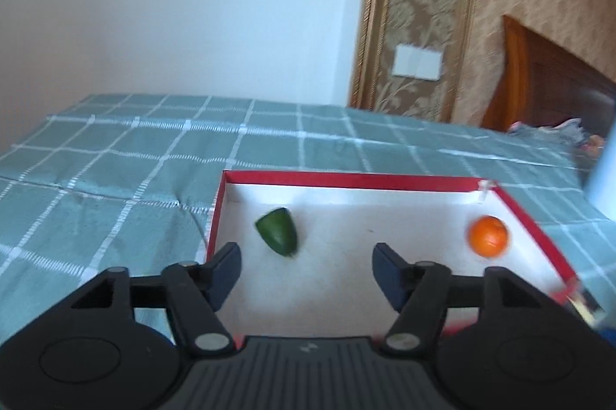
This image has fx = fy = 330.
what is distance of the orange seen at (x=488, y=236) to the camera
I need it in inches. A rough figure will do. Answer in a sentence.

Along the camera's viewing axis, the orange seen at (x=488, y=236) is 11 in out.

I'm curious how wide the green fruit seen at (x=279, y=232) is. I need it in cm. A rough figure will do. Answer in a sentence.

A gripper closing on the green fruit seen at (x=279, y=232) needs an opening of about 3 cm.

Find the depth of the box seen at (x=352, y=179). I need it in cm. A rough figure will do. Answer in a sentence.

The z-distance from the camera to the box seen at (x=352, y=179) is 34 cm.

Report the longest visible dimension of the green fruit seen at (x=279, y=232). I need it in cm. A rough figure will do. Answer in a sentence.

The true length of the green fruit seen at (x=279, y=232), not its pixel size, is 4 cm.

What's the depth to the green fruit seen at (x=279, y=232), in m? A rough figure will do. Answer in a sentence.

The green fruit seen at (x=279, y=232) sits 0.26 m from the camera.

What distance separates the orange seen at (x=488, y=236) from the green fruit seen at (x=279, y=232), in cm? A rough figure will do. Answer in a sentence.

The distance from the orange seen at (x=488, y=236) to the green fruit seen at (x=279, y=232) is 20 cm.

